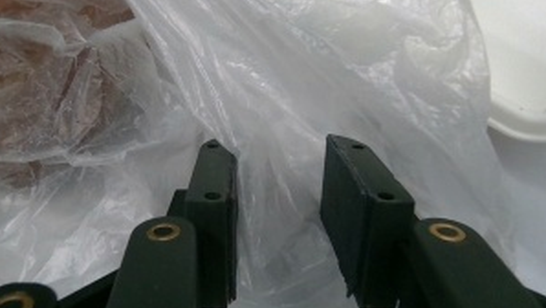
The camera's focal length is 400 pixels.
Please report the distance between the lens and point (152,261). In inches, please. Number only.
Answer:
2.4
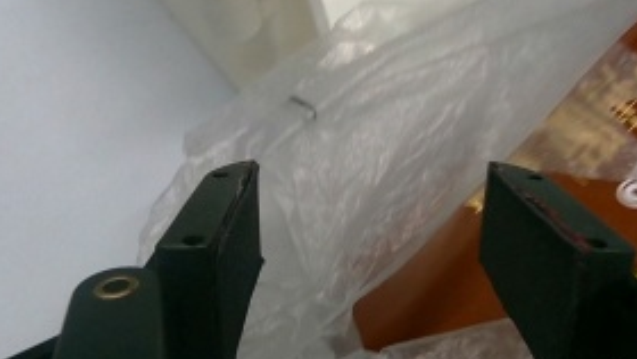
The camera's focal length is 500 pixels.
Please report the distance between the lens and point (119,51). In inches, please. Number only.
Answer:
9.5
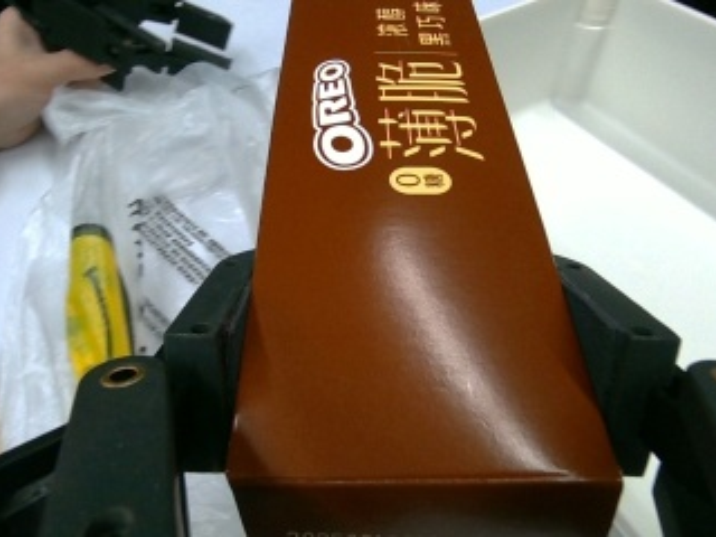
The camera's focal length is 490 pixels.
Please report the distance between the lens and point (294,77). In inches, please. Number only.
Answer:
6.0
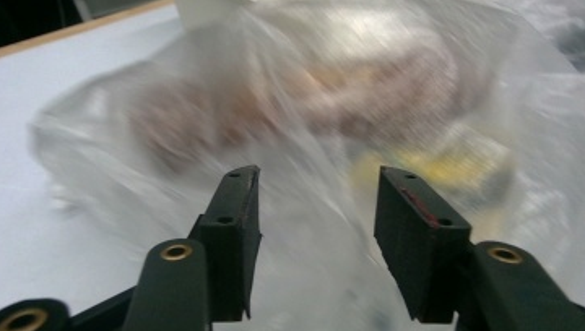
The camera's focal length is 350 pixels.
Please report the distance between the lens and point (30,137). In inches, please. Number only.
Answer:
10.1
